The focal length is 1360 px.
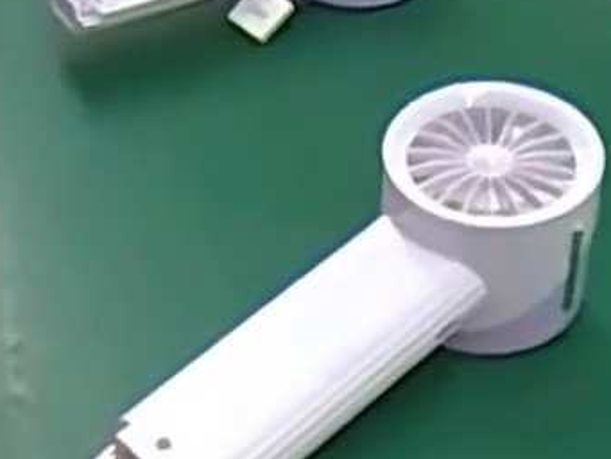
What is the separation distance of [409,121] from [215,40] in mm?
164

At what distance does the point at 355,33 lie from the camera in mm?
603

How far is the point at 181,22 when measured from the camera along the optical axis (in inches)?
22.71

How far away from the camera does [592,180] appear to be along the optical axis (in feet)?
1.385

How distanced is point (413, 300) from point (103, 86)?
0.671 feet

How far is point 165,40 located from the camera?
22.49 inches

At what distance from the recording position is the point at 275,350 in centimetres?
39.9

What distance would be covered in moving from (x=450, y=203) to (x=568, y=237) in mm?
36

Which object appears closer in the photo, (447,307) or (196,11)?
(447,307)

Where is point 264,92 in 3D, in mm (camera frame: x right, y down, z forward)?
(-17, -58, 578)

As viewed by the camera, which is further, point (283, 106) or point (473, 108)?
point (283, 106)

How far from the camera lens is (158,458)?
37.0cm

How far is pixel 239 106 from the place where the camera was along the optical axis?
0.574m

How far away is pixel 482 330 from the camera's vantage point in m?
0.437

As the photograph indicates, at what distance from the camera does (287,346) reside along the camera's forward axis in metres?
0.399

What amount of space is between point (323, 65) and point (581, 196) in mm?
194

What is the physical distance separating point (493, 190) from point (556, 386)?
2.83 inches

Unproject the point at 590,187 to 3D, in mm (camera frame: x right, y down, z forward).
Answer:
(83, -13, 423)

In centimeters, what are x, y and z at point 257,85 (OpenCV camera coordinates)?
(-2.0, -6.1, 58.1)
